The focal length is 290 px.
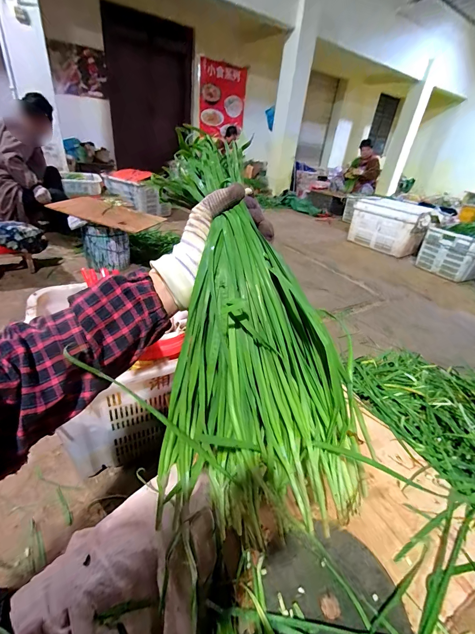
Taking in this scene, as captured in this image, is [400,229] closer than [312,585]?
No

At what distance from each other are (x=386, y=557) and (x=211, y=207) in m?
0.583

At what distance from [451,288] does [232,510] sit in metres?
2.118

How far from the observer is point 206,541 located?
1.405ft

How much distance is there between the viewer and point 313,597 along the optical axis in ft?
1.312

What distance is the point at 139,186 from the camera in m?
2.302

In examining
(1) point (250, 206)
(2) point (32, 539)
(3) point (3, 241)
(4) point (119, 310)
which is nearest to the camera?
(4) point (119, 310)

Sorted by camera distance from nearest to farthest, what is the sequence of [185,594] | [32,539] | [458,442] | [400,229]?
[185,594] < [32,539] < [458,442] < [400,229]

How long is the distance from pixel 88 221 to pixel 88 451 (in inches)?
46.69

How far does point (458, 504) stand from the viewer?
521mm

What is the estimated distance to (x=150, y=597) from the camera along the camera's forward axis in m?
0.358

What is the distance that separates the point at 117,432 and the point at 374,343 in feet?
3.738

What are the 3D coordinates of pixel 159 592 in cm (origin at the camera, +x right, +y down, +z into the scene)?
(-9.9, 34.9, 36.2)

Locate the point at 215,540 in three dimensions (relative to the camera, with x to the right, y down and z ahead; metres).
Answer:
(-0.033, 0.338, 0.431)

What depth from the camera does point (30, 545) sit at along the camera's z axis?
23.95 inches

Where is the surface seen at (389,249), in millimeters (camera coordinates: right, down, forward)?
(1220, -545, 2298)

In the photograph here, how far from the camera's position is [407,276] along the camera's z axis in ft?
6.462

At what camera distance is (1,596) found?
0.355 m

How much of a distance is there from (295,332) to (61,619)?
0.413 metres

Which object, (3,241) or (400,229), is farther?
(400,229)

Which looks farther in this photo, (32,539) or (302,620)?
(32,539)

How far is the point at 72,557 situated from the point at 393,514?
19.83 inches

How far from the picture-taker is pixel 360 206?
2.322 meters
